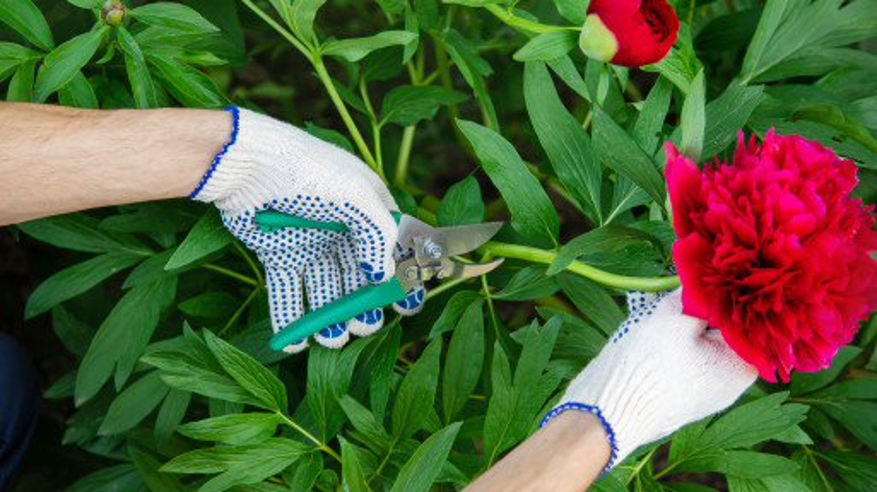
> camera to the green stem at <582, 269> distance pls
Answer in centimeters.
90.9 centimeters
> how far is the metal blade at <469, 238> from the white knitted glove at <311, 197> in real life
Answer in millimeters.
121 millimeters
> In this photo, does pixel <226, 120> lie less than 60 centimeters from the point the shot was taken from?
No
